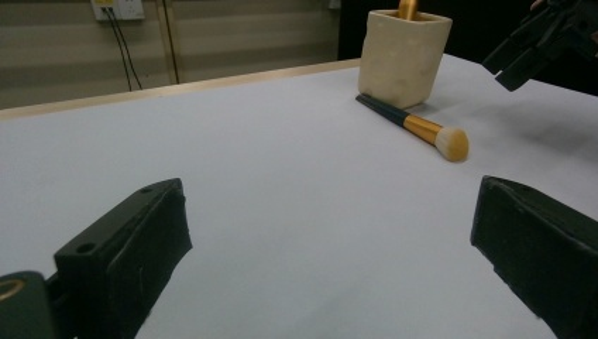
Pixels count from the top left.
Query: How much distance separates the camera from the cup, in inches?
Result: roughly 13.9 inches
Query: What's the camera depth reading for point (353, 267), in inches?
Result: roughly 7.7 inches
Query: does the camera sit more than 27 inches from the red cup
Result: not in the image
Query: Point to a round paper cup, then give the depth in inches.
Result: no round paper cup in view
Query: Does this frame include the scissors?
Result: nope
